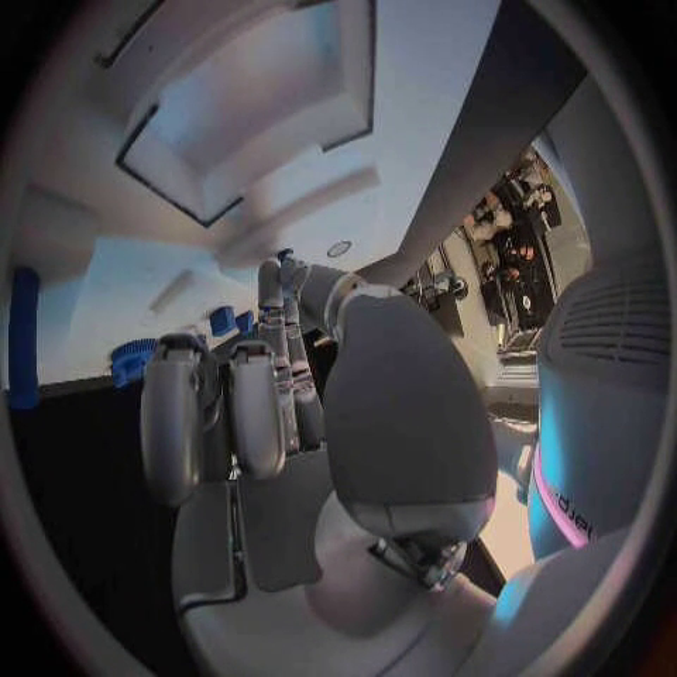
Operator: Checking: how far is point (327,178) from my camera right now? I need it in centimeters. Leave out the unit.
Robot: 8.7
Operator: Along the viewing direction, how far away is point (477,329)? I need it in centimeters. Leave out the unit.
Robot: 248.2
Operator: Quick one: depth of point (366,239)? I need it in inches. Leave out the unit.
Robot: 6.9
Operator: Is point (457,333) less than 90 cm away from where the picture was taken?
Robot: Nope
